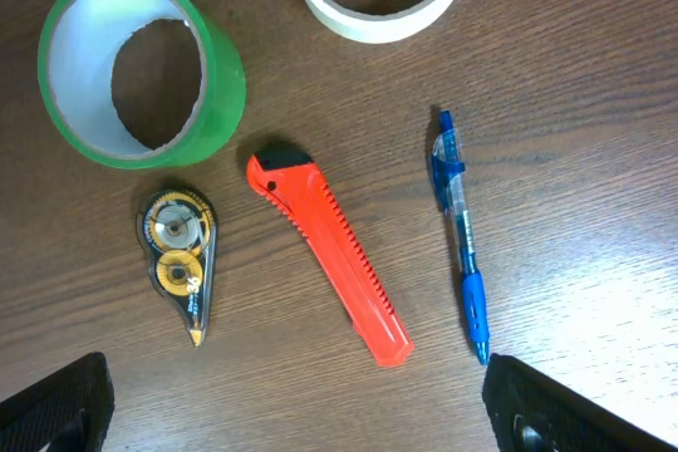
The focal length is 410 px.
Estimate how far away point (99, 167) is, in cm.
25.3
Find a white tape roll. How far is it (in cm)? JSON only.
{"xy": [371, 29], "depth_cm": 19.9}
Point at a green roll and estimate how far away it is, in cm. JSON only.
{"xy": [88, 26], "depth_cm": 20.3}
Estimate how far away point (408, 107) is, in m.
0.220
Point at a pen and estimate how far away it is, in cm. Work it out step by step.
Pixel: (446, 156)
Edge pixels: (439, 116), (478, 360)
Apparent size = √((478 - 439)² + (360 - 116)²) = 247 px
Real size ≈ 13.9 cm
Distance = focal length × real size / apparent size = 410 × 13.9 / 247 = 23.1 cm
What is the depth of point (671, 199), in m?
0.209
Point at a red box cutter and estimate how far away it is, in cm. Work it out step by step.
Pixel: (284, 175)
Edge pixels: (264, 149), (410, 352)
Apparent size = √((410 - 264)² + (352 - 149)²) = 250 px
Real size ≈ 14.4 cm
Distance = focal length × real size / apparent size = 410 × 14.4 / 250 = 23.6 cm
